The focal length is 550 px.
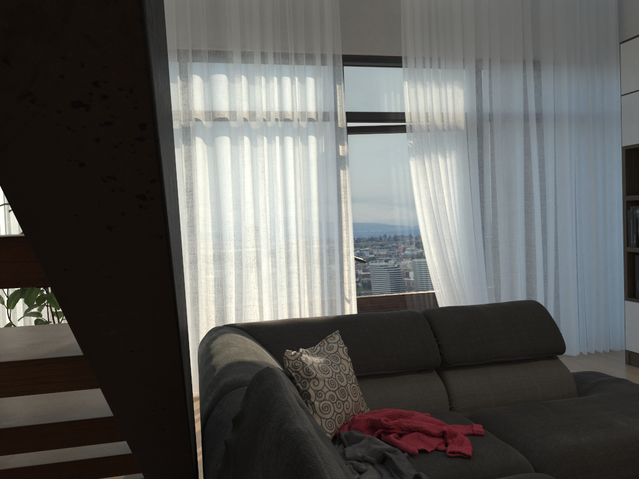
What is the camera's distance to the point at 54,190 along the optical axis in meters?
0.36

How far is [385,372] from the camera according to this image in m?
2.44

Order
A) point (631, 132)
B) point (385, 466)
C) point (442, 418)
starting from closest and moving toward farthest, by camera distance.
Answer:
1. point (385, 466)
2. point (442, 418)
3. point (631, 132)

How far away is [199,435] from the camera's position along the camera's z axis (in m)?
3.21

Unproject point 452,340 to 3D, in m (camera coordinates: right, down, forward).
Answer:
(0.61, 0.46, 2.55)

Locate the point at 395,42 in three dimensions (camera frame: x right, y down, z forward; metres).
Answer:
(0.60, -1.55, 4.34)

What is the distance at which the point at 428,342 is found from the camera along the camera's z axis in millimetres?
2524

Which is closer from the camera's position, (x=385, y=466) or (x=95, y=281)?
(x=95, y=281)

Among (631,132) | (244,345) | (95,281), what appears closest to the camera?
(95,281)

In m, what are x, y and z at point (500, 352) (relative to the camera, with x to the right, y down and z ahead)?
(0.84, 0.52, 2.57)

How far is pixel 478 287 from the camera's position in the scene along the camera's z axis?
169 inches

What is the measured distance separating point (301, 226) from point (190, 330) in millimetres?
1073

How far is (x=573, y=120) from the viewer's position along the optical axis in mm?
4533

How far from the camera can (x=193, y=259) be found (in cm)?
388

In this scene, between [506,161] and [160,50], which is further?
[506,161]

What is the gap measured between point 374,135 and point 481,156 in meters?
0.88

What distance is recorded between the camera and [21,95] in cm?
29

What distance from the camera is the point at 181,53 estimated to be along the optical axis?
382cm

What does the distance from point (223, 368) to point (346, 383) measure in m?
0.60

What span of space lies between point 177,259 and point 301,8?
12.4ft

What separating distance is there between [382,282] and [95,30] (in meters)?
4.46

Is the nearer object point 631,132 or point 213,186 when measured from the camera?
point 213,186

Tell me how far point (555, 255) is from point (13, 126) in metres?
4.83
